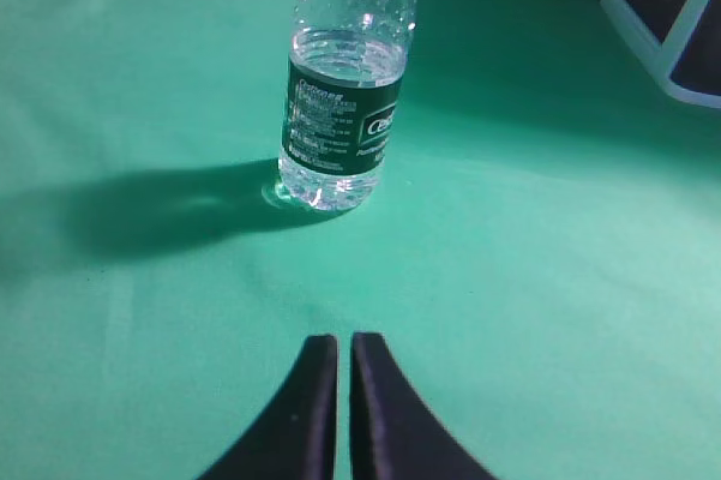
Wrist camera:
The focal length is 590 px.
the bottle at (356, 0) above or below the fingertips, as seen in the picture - above
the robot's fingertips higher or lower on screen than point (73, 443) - higher
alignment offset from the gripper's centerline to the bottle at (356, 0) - right 5 mm, up 71 mm
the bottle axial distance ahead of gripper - 183 mm
